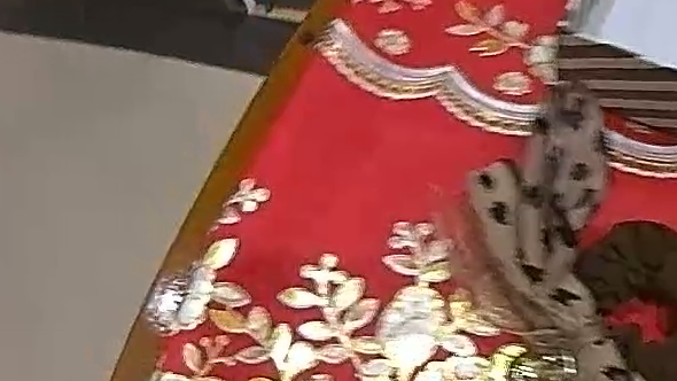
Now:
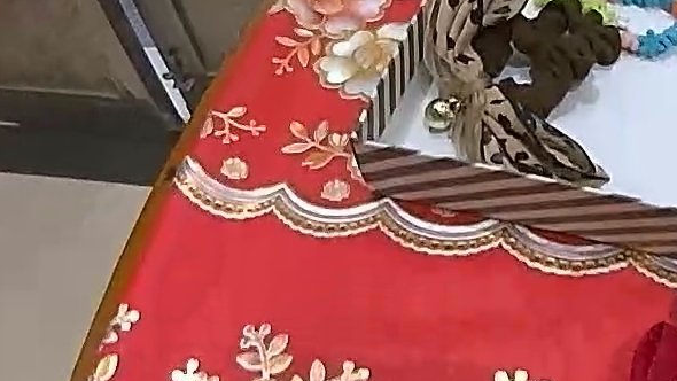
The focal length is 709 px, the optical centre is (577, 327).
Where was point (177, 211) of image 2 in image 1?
[319, 80]
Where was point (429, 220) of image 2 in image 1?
[622, 133]
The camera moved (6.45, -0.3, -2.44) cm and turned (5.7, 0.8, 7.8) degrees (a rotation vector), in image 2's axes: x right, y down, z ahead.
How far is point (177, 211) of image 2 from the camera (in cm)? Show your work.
Same point in image 1: (319, 80)
Lens distortion: too large to triangulate
Depth: about 26.6 cm
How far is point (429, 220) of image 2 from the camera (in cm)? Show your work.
Same point in image 1: (622, 133)
Lens distortion: small
Without the rotation = (622, 133) rotated by (-5.7, -0.8, -7.8) degrees = (590, 203)
Disparity in x = 590 - 429 = 161 px
Pixels from centre = 590 - 577 = 13 px
Depth = (focal length * move right - pixels from centre * move ahead) / disparity = (709 * 6.45 - 13 * (-2.44)) / 161 = (4573.05 - (-31.72)) / 161 = 4604.77 / 161 = 28.6 cm
